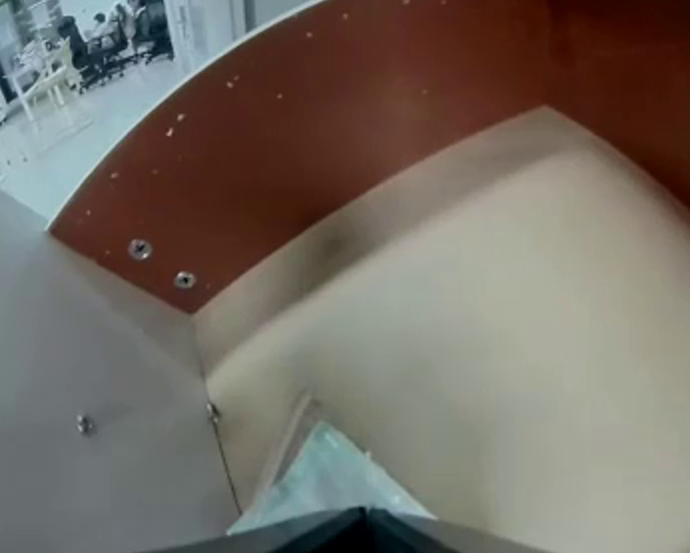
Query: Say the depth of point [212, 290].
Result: 19.0 cm
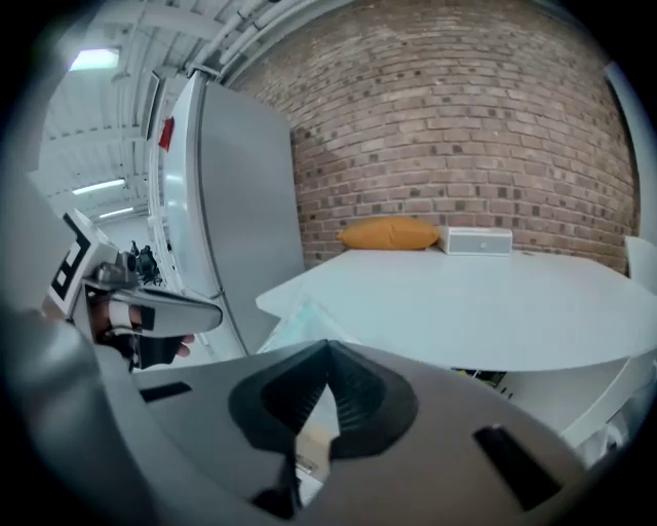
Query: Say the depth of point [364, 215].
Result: 72.1 cm
